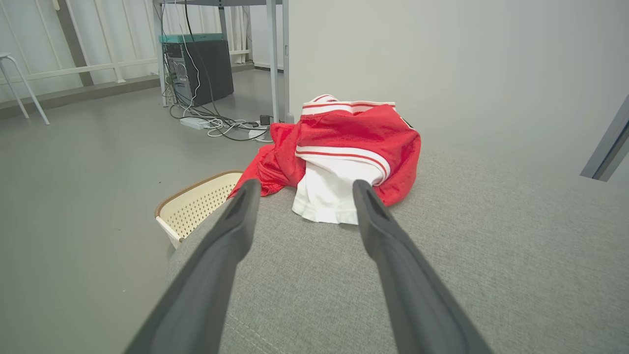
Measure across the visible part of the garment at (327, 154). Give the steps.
Actual span ≈ 17.0 cm
Edges: (319, 221), (334, 97)
Span in the image = √((334 - 319)² + (221 - 97)²) = 125 px
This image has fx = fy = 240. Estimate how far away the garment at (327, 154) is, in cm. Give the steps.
Depth = focal length × actual span / span in the image = 240 × 17.0 / 125 = 32.6 cm
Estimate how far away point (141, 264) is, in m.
0.696
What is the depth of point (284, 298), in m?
0.223
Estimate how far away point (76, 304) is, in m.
0.589
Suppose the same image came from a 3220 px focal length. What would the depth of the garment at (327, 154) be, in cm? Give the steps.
Depth = focal length × actual span / span in the image = 3220 × 17.0 / 125 = 437.9 cm
